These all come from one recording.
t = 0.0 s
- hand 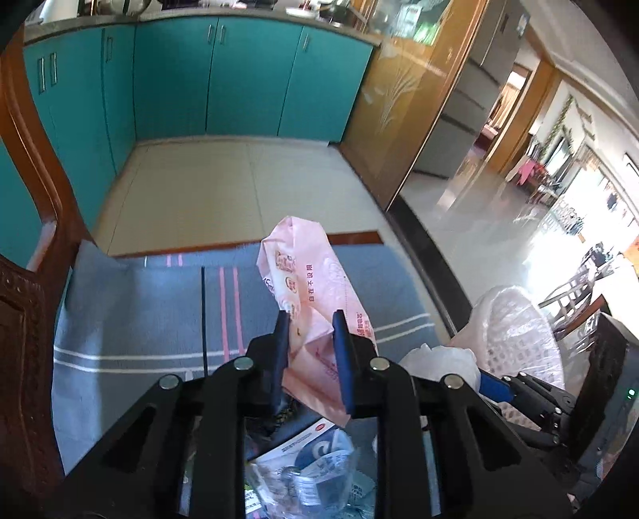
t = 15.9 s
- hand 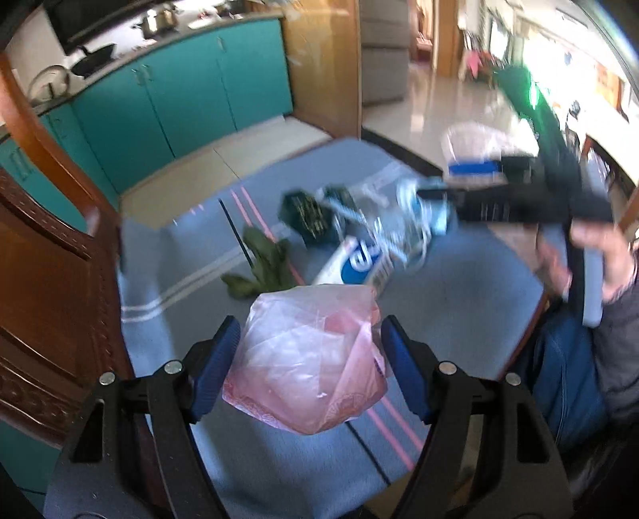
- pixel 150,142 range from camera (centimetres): 107.0
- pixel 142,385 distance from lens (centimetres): 6.2
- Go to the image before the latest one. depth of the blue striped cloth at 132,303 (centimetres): 20.4
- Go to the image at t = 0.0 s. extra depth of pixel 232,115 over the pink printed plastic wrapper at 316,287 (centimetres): 99.5
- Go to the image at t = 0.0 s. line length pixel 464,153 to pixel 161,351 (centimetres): 212.8
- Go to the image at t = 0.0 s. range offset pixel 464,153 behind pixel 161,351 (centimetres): 134.8
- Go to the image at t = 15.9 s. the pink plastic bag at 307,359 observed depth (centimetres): 9.2
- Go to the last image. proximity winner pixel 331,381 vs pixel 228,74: pixel 331,381
